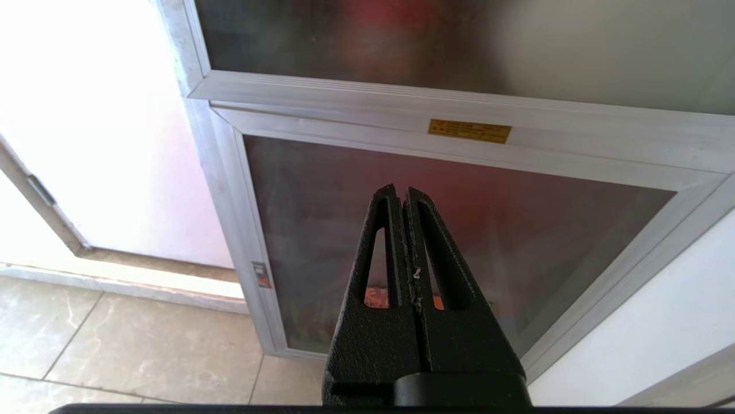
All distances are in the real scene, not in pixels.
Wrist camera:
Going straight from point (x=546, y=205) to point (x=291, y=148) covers 336 mm.
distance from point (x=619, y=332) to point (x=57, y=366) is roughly 1415 mm
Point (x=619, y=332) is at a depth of 605 mm.
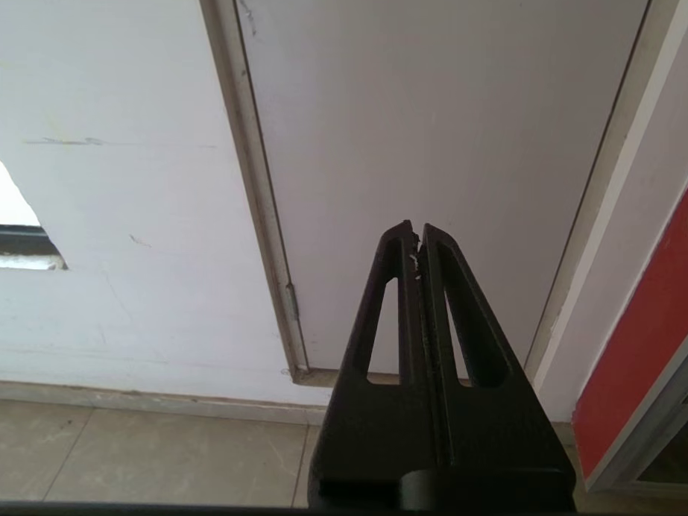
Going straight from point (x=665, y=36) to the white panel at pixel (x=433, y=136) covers 310 mm.
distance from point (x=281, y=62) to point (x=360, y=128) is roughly 142 mm
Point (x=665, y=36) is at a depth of 572 mm.
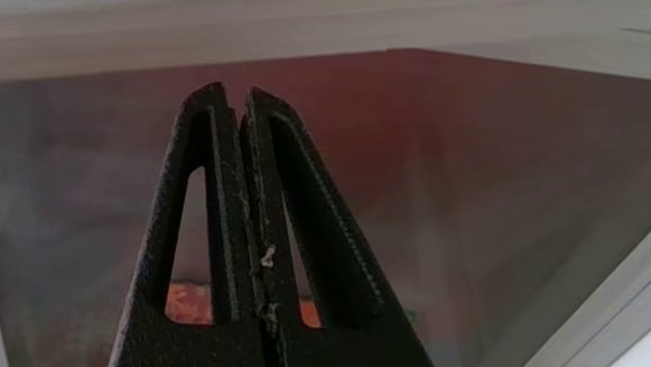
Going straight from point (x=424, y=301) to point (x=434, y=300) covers 9 mm.
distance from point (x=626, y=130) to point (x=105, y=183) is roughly 372 mm
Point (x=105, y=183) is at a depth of 571 mm.
